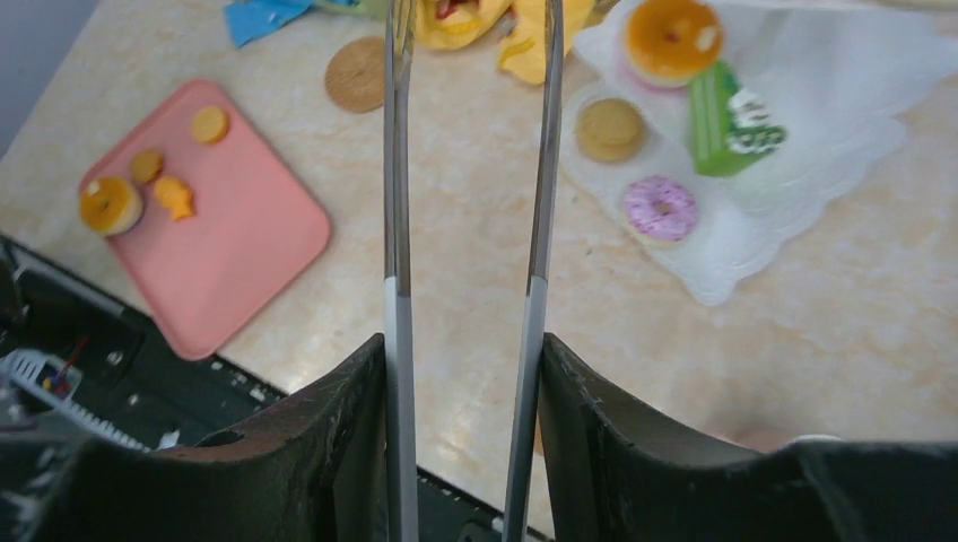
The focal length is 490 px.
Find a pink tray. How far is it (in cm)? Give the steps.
Position in the image: (210, 264)
Opposite edges: (130, 276), (273, 155)
Span in pixels = √((273 - 130)² + (276 - 155)²) = 187 px
Real span ≈ 22.0 cm
Depth = focal length · real span / span in pixels = 490 · 22.0 / 187 = 57.6 cm
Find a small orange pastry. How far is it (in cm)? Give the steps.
Position in the image: (673, 38)
Opposite edges: (624, 44), (722, 44)
Span in pixels = 722 - 624 = 98 px
Real span ≈ 6.6 cm
Depth = focal length · real span / span in pixels = 490 · 6.6 / 98 = 33.0 cm
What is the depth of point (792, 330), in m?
0.44
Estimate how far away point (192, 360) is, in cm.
53.2
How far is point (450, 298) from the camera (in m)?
0.50
